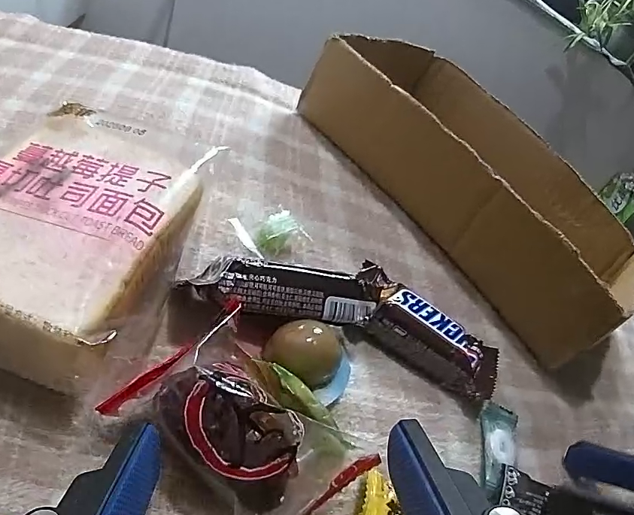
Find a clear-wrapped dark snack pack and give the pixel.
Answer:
[229,430]

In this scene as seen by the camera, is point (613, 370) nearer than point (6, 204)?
No

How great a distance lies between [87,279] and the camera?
0.404ft

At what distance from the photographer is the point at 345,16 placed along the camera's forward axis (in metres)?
0.682

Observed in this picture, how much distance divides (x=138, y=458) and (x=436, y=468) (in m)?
0.068

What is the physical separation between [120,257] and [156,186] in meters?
0.033

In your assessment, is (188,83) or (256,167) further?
(188,83)

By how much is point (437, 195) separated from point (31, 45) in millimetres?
291

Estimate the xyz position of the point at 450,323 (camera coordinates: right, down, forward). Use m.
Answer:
(0.062, 0.030, 0.208)

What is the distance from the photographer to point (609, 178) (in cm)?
92.3

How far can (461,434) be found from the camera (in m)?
0.187

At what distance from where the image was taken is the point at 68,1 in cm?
52.1

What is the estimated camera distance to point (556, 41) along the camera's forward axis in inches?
27.71

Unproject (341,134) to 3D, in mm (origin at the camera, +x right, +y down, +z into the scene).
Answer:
(17, -83, 303)

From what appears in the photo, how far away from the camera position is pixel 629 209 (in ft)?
2.833

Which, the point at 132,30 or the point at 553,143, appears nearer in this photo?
the point at 132,30

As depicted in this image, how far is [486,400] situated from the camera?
0.201 metres

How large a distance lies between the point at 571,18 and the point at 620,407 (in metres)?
0.766
